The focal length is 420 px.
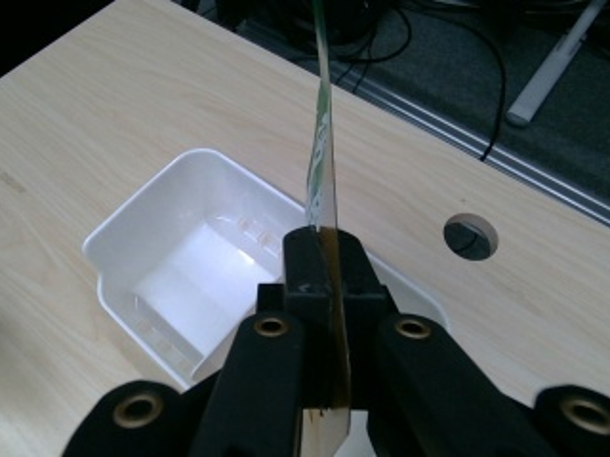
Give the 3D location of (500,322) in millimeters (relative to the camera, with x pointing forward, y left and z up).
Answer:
(358, -163, -79)

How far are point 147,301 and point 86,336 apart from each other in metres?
0.058

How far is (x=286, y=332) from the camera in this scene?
2.71 inches

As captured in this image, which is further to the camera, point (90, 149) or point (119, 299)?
point (90, 149)

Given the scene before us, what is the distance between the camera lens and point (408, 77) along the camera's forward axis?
144.9 centimetres

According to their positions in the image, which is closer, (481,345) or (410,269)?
(481,345)

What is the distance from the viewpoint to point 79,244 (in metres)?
0.381

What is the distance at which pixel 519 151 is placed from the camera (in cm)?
131.0

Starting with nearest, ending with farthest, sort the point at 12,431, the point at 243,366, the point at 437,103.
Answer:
the point at 243,366, the point at 12,431, the point at 437,103

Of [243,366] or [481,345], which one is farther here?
[481,345]

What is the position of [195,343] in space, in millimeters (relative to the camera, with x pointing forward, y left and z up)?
(342, 92, -97)

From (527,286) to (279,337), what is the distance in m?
0.365

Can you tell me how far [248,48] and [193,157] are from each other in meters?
0.251

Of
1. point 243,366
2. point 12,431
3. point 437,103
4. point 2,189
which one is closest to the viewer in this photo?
point 243,366

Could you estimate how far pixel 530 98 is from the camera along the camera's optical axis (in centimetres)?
132.0

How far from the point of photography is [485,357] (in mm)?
345

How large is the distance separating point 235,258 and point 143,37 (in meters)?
0.338

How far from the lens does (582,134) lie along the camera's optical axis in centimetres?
134.0

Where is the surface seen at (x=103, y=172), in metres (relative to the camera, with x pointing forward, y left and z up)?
(0.419, 0.211, 0.059)

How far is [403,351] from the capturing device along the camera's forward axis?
0.064m

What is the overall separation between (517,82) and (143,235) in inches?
58.03

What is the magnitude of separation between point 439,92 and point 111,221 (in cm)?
134.9

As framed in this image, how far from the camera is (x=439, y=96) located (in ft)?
4.624
